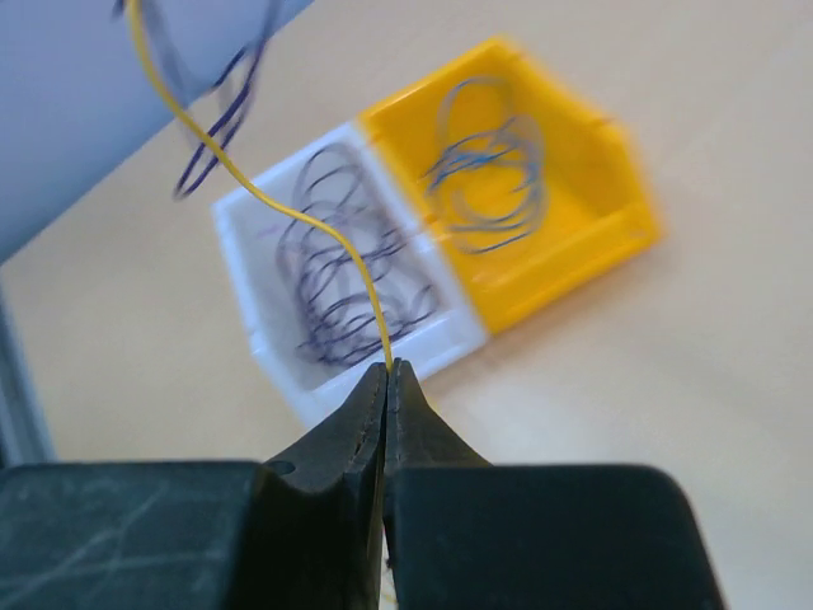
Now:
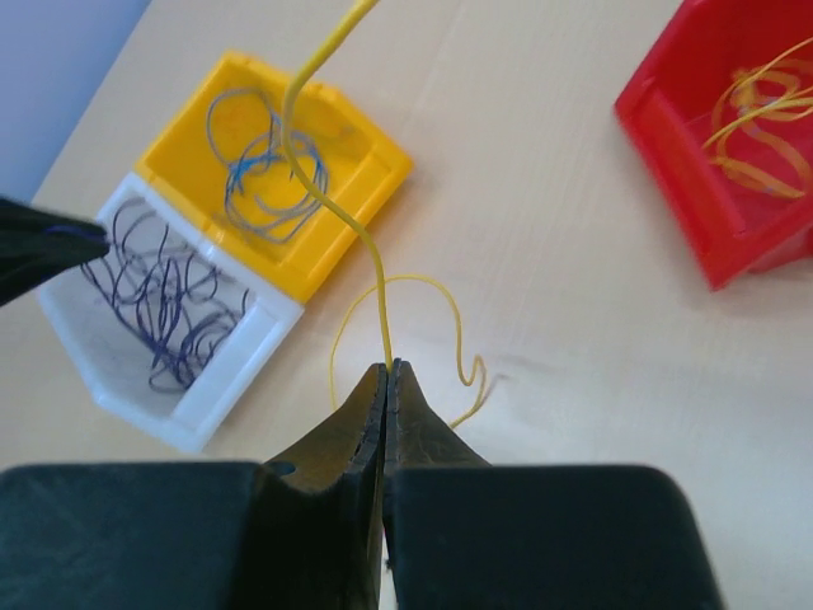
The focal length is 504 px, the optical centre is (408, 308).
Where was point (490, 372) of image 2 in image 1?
hidden
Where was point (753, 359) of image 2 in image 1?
out of view
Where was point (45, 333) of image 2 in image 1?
[181, 233]
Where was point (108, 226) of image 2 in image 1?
[303, 164]
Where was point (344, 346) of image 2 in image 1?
[510, 393]
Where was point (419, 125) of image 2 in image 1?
[665, 190]
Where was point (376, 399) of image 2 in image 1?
on the gripper
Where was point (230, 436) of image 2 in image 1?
hidden
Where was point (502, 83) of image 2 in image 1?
[781, 183]
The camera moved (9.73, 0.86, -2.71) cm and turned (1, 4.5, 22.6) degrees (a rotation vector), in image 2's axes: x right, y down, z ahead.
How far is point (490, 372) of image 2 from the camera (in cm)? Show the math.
In image 1: hidden, so can't triangulate
Estimated depth ≈ 28.6 cm
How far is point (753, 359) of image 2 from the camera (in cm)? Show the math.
In image 1: out of view, so can't triangulate
Estimated depth ≈ 23.2 cm
